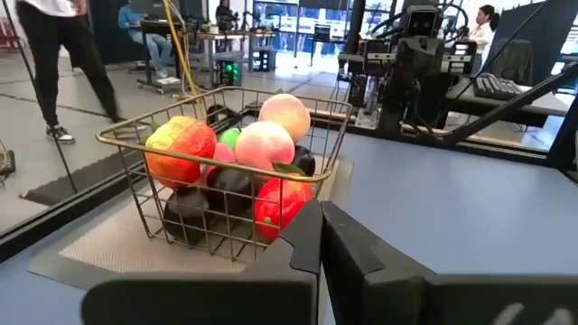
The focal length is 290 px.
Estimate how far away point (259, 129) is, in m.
0.373
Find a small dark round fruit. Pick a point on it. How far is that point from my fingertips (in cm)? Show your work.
Where the fingertips would meet: pixel (318, 217), depth ≈ 11.0 cm
Small dark round fruit: pixel (187, 203), depth ≈ 31.5 cm
Forward = object depth − fingertip depth = 31.5 − 11.0 = 20.5 cm
Right of the fingertips ≈ -12.2 cm
Down from the fingertips ≈ 2.1 cm
Straight-line distance = √(forward² + right² + down²) = √(20.5² + (-12.2)² + 2.1²) = 23.9 cm
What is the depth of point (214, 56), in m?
4.532
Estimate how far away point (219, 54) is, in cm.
458.2
